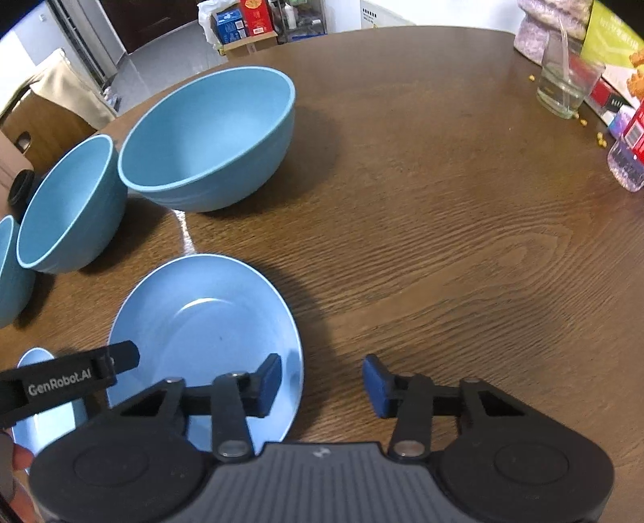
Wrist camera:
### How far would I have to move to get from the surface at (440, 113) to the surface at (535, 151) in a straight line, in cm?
11.3cm

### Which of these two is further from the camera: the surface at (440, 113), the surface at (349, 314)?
The surface at (440, 113)

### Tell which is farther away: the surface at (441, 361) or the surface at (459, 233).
The surface at (459, 233)

